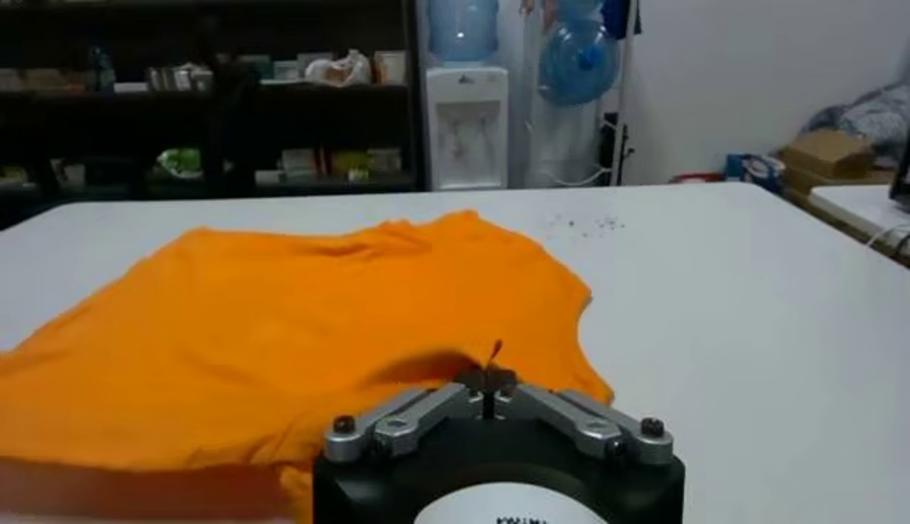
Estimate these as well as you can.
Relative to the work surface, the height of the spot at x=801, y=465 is 0.0 centimeters.
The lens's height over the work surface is 25.9 centimeters.
